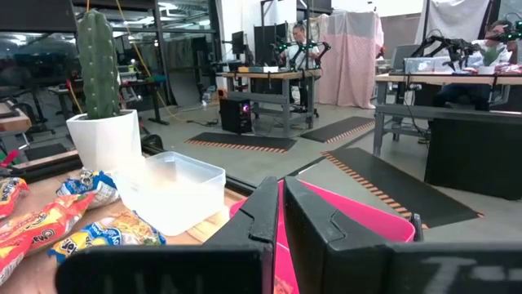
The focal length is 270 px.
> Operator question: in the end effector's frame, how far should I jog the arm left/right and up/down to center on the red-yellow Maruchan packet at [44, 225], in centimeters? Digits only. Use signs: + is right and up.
-29.8, -16.7
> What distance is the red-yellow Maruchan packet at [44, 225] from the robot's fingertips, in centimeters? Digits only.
39.4
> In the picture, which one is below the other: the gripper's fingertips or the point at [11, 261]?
the point at [11, 261]
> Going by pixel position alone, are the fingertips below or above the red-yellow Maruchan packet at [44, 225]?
above
